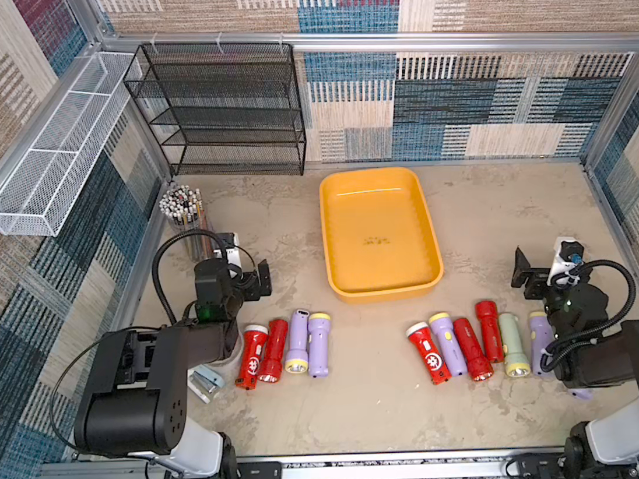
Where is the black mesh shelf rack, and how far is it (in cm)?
(216, 109), 111.7 cm
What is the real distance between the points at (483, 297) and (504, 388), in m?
0.197
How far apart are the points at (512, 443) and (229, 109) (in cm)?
96.2
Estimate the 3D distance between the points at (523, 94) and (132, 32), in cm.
91.5
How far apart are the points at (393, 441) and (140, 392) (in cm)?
49.3
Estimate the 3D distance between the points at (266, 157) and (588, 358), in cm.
91.7
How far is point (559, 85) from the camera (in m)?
1.081
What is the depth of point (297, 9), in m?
0.919
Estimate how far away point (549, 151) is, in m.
1.248
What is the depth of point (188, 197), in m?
0.914
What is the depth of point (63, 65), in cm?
85.6
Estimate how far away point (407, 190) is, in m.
1.124
